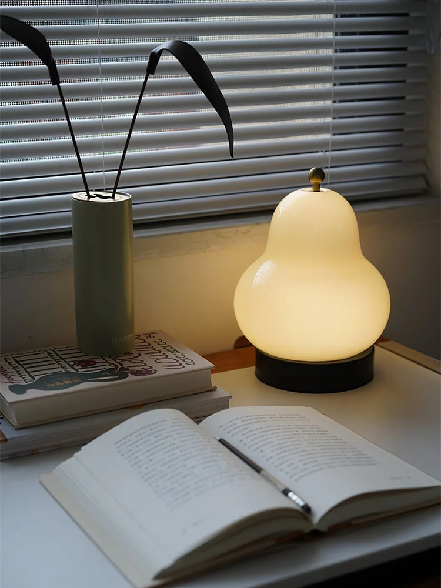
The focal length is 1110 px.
1. Depth ordering question: the pen on book in front of the pear-shaped table lamp relative to the camera? Answer yes or no.
Yes.
2. The cylindrical vase at (103, 271) — depth?
1.15 m.
3. What depth would a depth sensor at the camera report for point (39, 72)?
1.21 m.
4. How far does the camera sit from point (184, 330)?
1.36 m.
5. Tell me if point (407, 207) is farther away than point (59, 121). Answer yes or no.
Yes.
6. Measure how far point (184, 330) and the pear-shaped table lamp at (313, 296) are from each other.
0.25 m.
7. From the cylindrical vase at (103, 271), how far is the pen on book at (267, 476)?
0.30 m.
